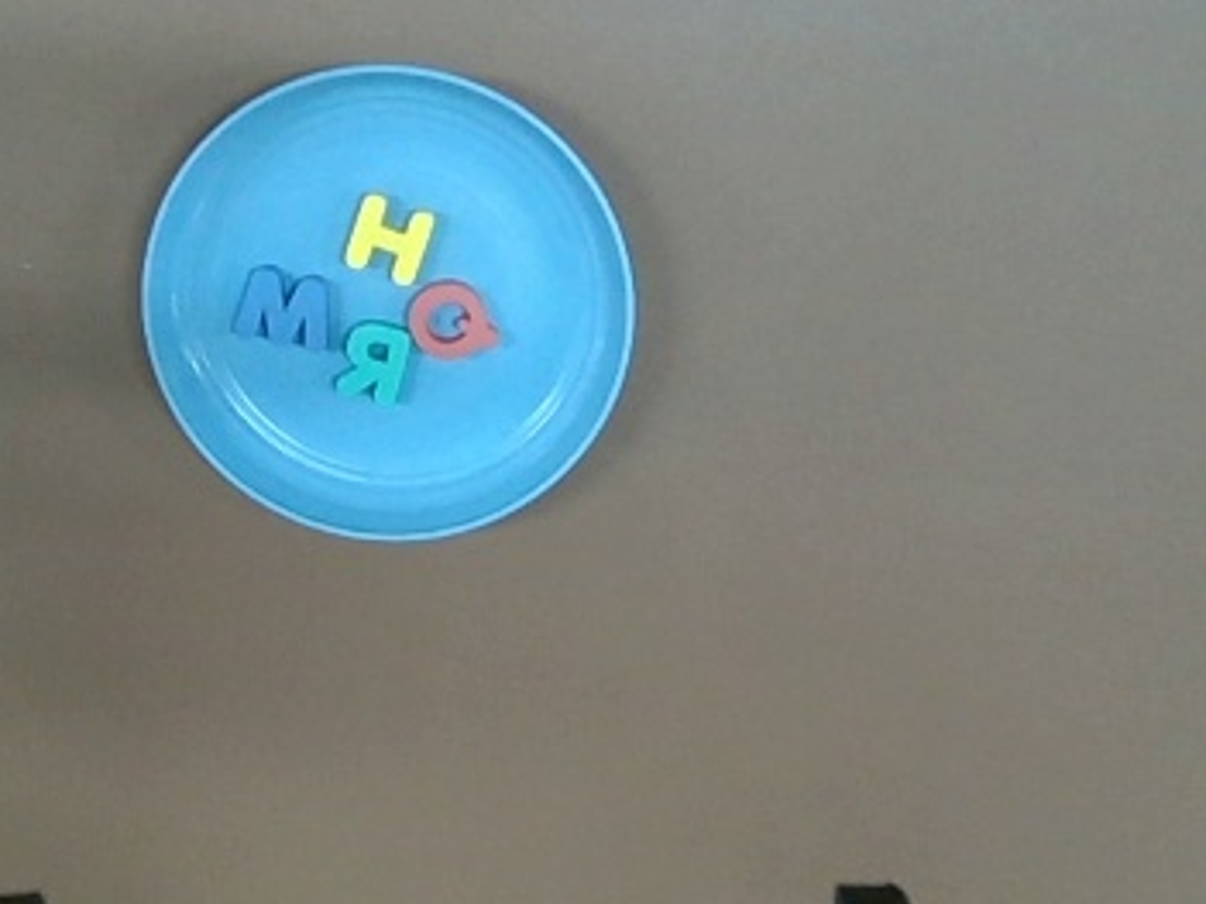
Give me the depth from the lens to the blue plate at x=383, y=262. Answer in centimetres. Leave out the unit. 54.6
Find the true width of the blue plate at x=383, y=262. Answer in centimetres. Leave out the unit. 19.6
